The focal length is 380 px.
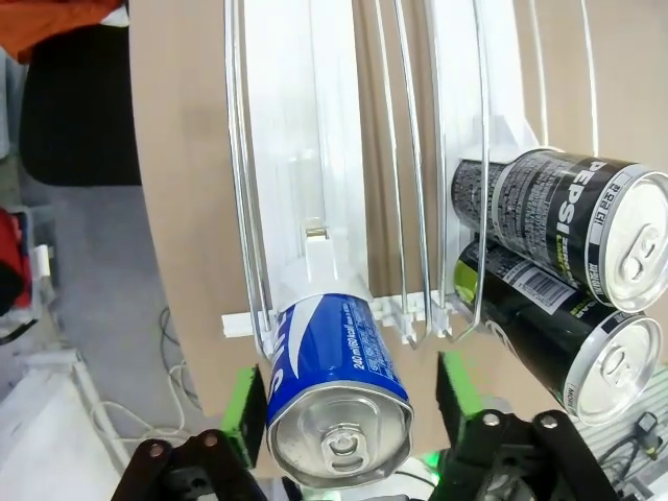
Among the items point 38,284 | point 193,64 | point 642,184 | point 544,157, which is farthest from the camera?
point 38,284

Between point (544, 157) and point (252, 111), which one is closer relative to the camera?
point (544, 157)

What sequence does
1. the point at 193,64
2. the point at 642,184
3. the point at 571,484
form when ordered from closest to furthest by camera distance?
the point at 571,484 < the point at 642,184 < the point at 193,64

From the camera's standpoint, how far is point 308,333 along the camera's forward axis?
142 millimetres

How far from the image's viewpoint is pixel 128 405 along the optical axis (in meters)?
1.29

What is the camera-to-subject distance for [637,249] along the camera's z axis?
4.19 inches

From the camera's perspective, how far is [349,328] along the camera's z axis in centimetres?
14.3

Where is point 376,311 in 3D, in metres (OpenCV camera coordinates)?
(0.024, 0.029, 0.257)

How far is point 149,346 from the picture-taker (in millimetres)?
1226

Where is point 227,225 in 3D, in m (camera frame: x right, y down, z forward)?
(-0.072, -0.028, 0.230)

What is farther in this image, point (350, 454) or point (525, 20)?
point (525, 20)

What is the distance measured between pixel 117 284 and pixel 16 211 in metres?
0.45

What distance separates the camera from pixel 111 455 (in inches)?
50.72

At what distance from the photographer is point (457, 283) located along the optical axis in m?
0.25

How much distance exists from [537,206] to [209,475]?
6.04 inches

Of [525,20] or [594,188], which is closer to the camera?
[594,188]

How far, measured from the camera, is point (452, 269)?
252 millimetres

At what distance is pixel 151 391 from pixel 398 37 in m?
1.46

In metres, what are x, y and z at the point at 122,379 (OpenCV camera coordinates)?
(-0.848, 0.424, 1.254)

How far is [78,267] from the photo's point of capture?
111.0 centimetres

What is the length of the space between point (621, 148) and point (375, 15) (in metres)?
0.23

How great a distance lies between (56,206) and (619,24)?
4.843 ft

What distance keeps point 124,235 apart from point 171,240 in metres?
1.06
